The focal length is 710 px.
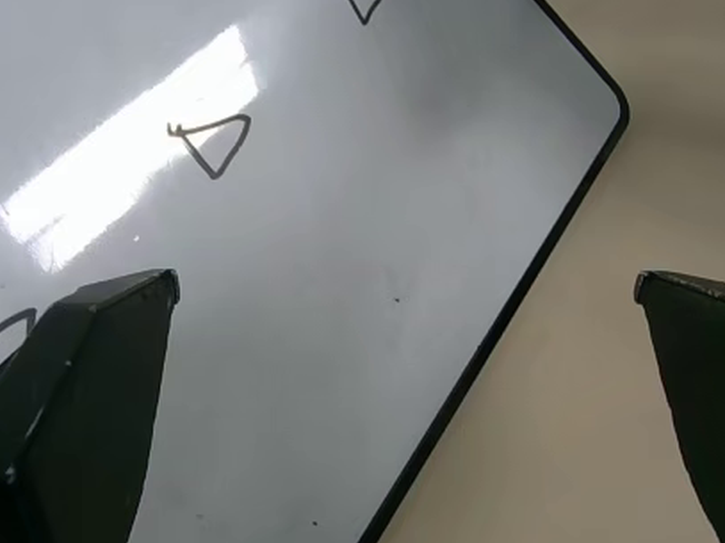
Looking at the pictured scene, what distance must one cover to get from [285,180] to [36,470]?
0.145 metres

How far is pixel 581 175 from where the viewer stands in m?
0.269

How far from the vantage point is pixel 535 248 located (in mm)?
249

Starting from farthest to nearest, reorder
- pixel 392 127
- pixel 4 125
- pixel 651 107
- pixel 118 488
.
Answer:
pixel 651 107, pixel 392 127, pixel 4 125, pixel 118 488

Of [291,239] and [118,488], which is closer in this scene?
[118,488]

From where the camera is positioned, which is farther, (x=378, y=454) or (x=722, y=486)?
(x=378, y=454)

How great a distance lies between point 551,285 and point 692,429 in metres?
0.164

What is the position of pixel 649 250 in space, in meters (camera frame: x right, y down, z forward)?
(0.105, -0.008, 0.259)

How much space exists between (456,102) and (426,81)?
1.4 cm

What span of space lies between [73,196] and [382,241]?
8.8 cm

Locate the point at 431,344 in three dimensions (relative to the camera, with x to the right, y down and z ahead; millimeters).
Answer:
(21, 22, 215)

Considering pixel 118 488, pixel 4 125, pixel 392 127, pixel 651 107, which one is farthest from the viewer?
pixel 651 107

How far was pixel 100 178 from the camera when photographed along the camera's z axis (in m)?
0.172

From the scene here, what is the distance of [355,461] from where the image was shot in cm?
19.1

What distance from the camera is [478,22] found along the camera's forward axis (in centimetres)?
25.1

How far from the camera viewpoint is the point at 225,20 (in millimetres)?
200

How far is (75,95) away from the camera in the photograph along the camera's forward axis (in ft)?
0.571

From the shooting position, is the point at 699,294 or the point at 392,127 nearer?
the point at 699,294

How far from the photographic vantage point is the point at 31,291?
0.158 metres

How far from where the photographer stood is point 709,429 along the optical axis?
0.285ft

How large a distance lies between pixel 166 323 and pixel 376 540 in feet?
0.374

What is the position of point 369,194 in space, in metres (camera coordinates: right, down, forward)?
(0.002, -0.023, 0.213)

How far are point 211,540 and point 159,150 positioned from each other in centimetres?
9.7
